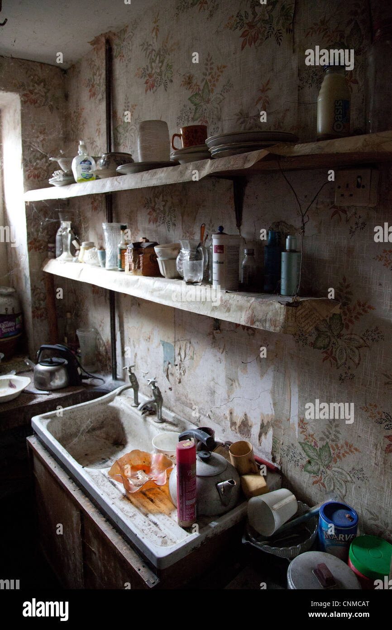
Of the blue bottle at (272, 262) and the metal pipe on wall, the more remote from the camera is the metal pipe on wall.
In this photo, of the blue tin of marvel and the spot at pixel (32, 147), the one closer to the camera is the blue tin of marvel.
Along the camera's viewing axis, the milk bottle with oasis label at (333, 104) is 124 cm out.
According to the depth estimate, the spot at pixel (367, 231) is 133 cm from the camera.
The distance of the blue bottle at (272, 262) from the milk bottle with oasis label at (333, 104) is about 46 cm.
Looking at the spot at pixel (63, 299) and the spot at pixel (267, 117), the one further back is the spot at pixel (63, 299).
